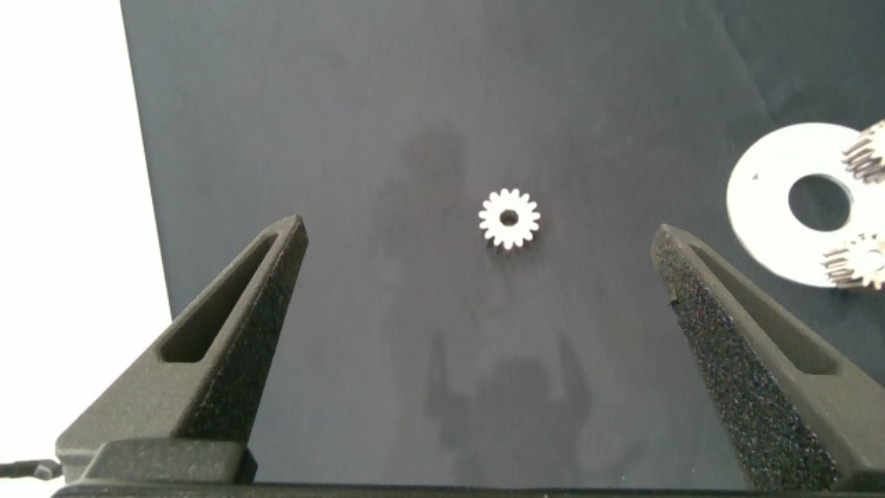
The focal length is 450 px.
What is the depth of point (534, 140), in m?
0.421
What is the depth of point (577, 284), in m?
0.389
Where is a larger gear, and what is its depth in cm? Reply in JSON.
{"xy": [864, 154], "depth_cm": 36.1}
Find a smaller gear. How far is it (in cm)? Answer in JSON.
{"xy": [508, 215], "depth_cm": 38.8}
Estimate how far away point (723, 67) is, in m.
0.411
